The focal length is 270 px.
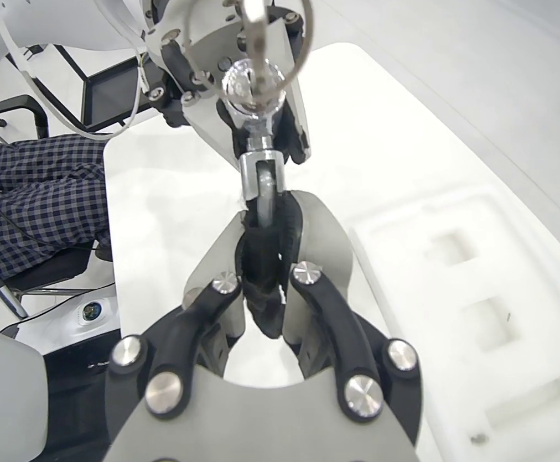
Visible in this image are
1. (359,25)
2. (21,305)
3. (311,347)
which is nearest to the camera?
(311,347)

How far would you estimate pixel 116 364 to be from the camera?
6.7 cm

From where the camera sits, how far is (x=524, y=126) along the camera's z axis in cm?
107.9

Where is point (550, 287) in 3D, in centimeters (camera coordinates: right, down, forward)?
(32.7, 7.1, 30.7)

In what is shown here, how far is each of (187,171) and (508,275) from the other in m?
0.50

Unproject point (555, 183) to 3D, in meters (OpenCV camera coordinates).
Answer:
(1.090, -0.180, 0.977)

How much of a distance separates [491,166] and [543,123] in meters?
0.38

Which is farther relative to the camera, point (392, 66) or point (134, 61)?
point (392, 66)

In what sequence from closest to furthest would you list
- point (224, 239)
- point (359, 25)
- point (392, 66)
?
point (224, 239), point (392, 66), point (359, 25)

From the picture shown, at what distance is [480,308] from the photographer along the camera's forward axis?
30.5 centimetres

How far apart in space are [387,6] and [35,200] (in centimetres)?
212.0

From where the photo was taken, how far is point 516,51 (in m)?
1.26

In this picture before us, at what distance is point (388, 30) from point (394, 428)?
6.456 ft

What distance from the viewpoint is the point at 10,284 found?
1.918 ft

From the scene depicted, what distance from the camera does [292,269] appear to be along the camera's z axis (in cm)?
9.1

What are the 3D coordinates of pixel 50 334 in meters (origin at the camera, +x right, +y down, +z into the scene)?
(-0.586, 0.265, 0.643)

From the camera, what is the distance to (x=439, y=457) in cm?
27.6

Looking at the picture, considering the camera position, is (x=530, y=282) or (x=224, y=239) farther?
(x=530, y=282)

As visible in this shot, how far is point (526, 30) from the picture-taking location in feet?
4.30

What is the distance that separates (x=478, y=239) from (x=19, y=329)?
103.6 cm

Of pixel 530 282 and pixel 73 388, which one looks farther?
pixel 73 388

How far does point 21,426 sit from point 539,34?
2.45 meters

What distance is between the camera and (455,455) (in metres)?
0.26
